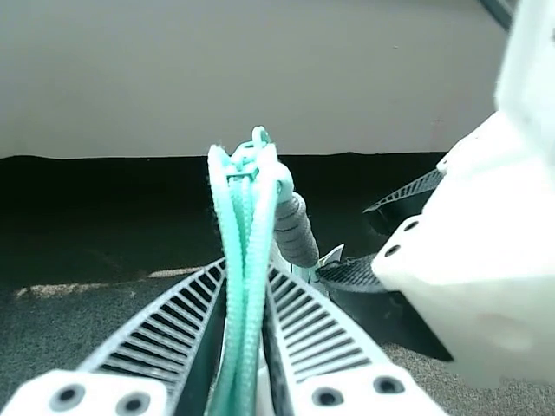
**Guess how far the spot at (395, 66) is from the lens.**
42.8 cm

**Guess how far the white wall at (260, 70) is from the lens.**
38.9 cm

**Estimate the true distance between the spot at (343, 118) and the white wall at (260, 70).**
10.7 cm

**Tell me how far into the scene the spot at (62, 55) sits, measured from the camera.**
34.1 cm

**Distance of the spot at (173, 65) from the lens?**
36.5 cm

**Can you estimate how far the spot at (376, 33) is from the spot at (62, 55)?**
30.5 cm

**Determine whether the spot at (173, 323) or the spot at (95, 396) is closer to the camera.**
the spot at (95, 396)

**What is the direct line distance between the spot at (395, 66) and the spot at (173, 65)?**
23.5 cm

